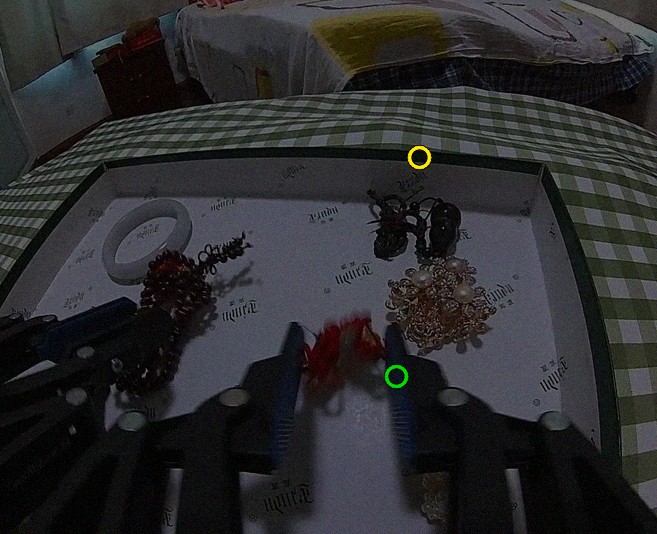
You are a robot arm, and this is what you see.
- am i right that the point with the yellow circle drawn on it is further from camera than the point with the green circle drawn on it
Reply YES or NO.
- YES
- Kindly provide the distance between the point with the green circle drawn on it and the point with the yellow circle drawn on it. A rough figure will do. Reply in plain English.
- Estimated: 0.13 m.
